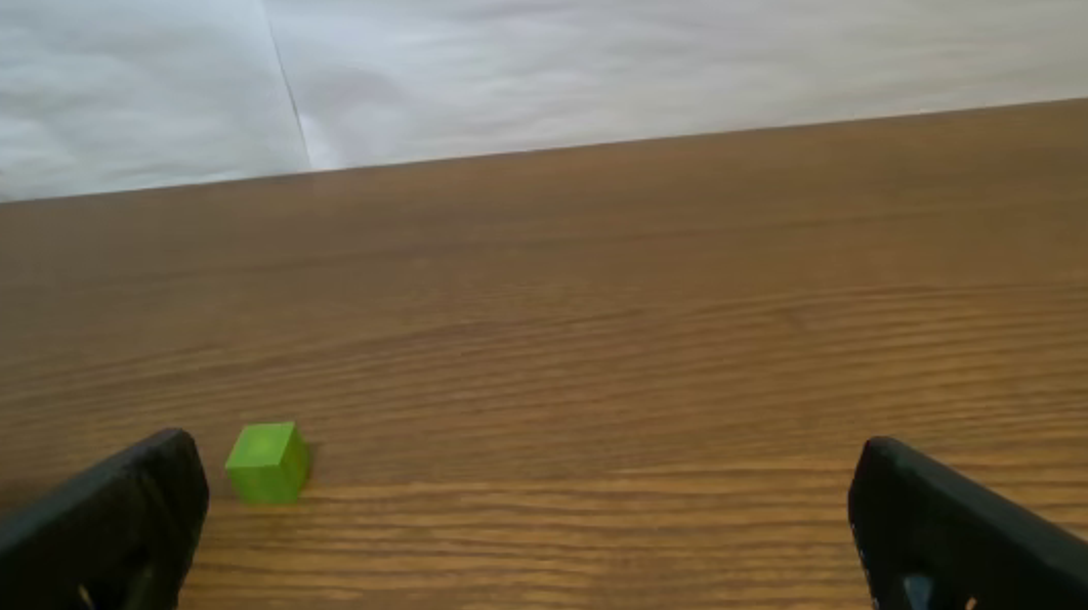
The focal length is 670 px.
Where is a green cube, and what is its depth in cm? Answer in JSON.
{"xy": [269, 461], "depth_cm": 31.4}
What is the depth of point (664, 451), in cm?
32.0
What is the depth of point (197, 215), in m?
0.60
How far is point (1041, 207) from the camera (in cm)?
46.0
